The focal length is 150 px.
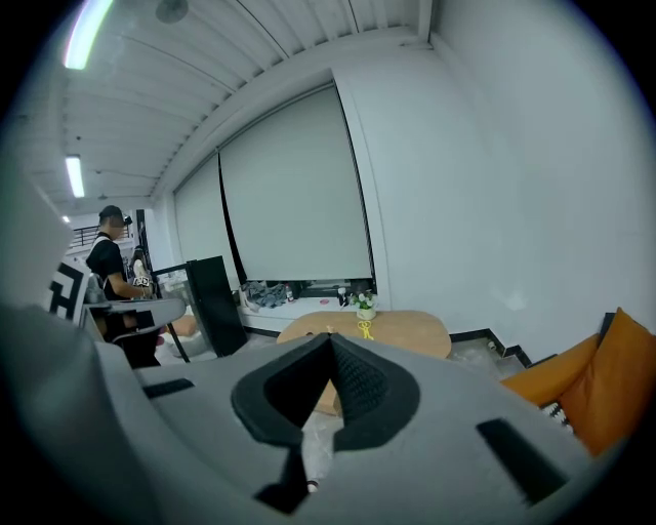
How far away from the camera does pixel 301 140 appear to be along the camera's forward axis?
122.7cm

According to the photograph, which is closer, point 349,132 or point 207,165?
point 349,132

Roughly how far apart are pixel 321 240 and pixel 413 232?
76.4cm

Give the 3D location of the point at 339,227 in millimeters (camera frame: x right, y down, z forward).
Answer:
(95, -265, 1290)

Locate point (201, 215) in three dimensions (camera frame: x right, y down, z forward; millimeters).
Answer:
(-1925, -645, 1909)

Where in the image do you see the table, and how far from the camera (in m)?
[410,333], 0.733 m

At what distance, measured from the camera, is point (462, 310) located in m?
0.955

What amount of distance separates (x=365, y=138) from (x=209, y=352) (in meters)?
2.544

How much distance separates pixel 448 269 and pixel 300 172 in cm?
145.5

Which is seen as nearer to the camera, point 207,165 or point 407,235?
point 407,235

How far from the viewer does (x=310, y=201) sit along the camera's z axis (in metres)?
1.333

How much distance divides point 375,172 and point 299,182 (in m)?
0.694

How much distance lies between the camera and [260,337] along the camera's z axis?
5.376 feet

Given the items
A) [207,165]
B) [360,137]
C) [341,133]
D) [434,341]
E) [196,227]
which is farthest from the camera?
[196,227]

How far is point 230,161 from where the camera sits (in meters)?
1.566

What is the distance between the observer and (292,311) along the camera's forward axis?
147.9 cm

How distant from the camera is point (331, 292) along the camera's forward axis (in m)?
1.627

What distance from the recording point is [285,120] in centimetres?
122.6
